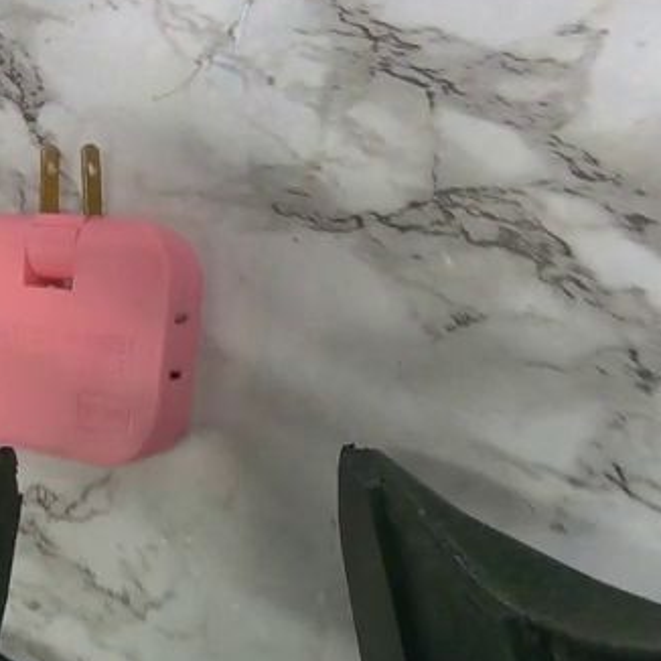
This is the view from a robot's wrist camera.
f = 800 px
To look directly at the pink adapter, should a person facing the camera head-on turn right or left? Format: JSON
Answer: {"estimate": "right"}
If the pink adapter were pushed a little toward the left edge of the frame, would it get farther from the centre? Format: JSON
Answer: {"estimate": "yes"}
